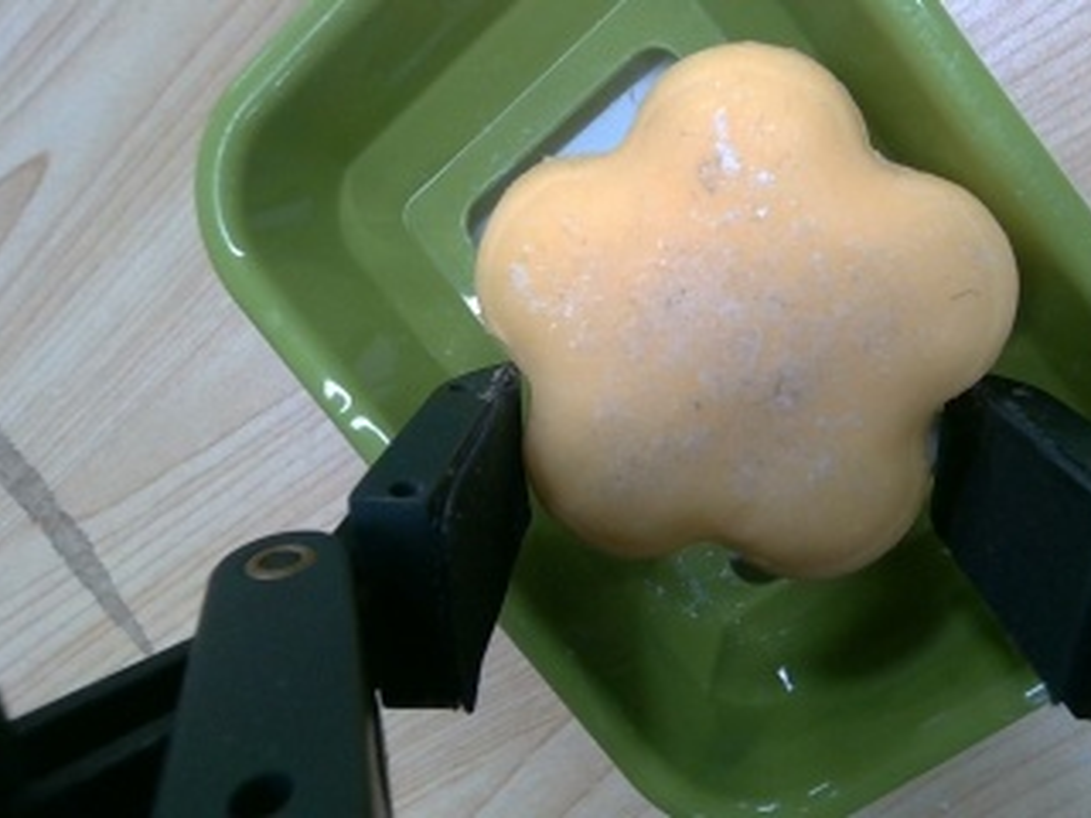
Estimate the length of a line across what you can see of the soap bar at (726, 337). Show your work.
True size: about 5.0 cm
Endpoints: (567, 521), (883, 158)
Size in pixels = sqrt((883 - 567)^2 + (521 - 158)^2) = 481 px
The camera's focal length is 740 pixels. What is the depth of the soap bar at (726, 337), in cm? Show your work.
Depth = focal length * true size / size in pixels = 740 * 5.0 / 481 = 7.7 cm
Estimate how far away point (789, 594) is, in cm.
12.7
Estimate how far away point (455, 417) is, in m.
0.081
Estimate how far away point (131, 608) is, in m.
0.158
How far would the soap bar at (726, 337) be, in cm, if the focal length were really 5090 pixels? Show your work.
Depth = focal length * true size / size in pixels = 5090 * 5.0 / 481 = 52.9 cm
